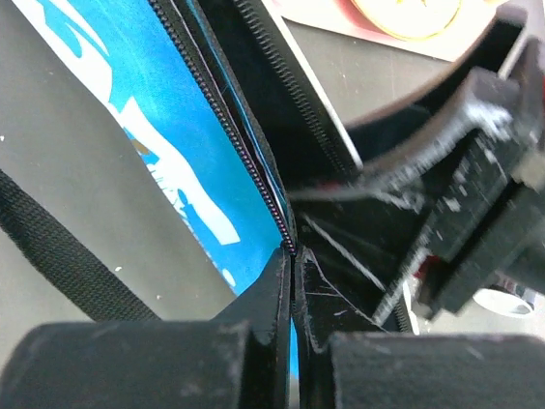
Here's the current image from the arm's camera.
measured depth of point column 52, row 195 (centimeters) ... 24.8
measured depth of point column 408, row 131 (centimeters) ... 16.2
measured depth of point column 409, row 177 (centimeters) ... 11.3
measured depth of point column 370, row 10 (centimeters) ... 33.7
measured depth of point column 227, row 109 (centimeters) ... 12.7
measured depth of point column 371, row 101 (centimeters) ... 39.4
